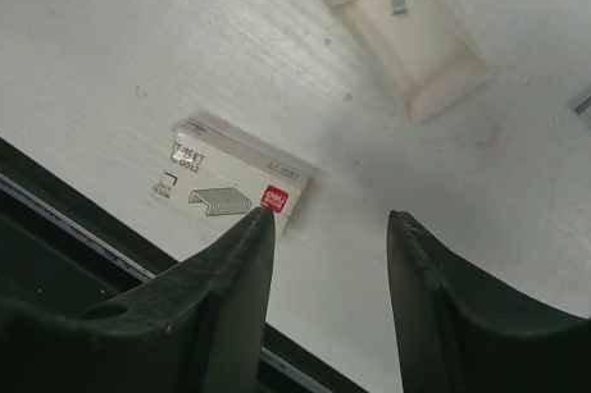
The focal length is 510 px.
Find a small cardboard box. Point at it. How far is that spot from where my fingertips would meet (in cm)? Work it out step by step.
Where the fingertips would meet: pixel (329, 219), depth ≈ 14.9 cm
Small cardboard box: pixel (223, 173), depth ≈ 18.1 cm
Forward = object depth - fingertip depth = 18.1 - 14.9 = 3.2 cm
Right of the fingertips ≈ -3.9 cm
Down from the fingertips ≈ -1.2 cm
Distance = √(forward² + right² + down²) = √(3.2² + (-3.9)² + (-1.2)²) = 5.2 cm
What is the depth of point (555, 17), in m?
0.158
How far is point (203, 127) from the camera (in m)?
0.191
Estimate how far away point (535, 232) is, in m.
0.186
